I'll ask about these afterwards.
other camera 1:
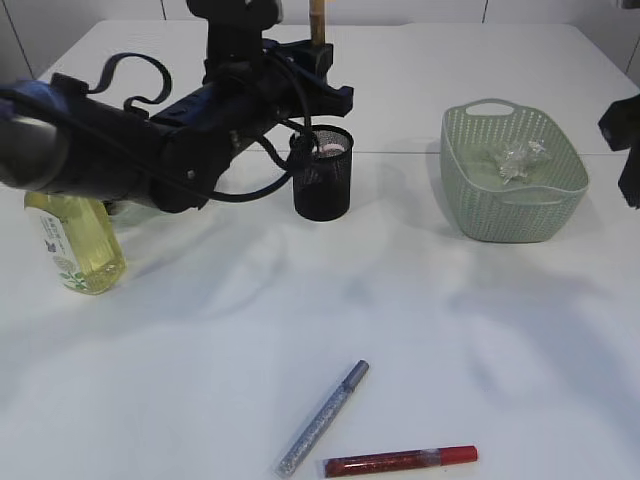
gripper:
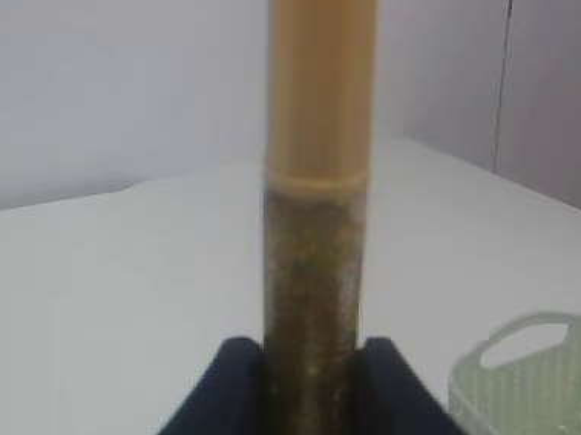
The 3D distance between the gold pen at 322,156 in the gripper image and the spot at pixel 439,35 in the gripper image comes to 104.5 centimeters.
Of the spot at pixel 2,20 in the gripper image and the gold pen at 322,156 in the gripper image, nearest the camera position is the gold pen at 322,156 in the gripper image.
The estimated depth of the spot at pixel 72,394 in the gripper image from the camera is 54.0 centimeters.
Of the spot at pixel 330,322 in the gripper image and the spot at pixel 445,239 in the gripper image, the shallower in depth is the spot at pixel 330,322 in the gripper image.
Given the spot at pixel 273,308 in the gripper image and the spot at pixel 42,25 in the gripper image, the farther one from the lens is the spot at pixel 42,25 in the gripper image.
